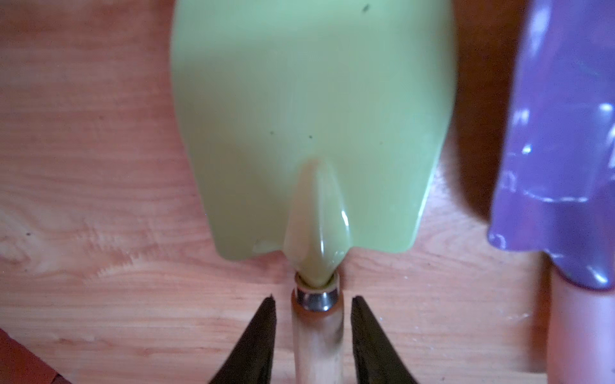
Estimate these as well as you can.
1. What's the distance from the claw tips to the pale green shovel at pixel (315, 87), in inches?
~3.3 inches
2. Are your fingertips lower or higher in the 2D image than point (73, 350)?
higher
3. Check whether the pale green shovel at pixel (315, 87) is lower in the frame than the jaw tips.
no
